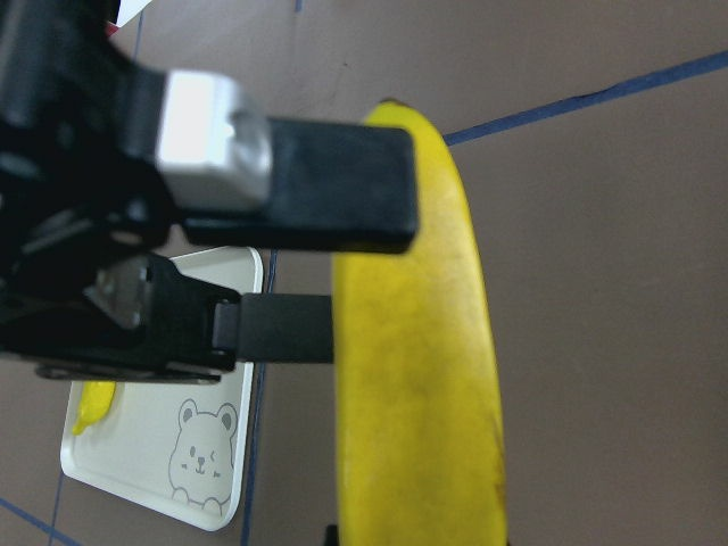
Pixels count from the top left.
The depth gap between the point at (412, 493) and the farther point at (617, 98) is 21.6 cm.
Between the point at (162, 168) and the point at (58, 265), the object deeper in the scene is the point at (58, 265).
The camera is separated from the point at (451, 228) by 12.4 cm.
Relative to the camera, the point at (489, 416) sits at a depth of 10.9 cm.
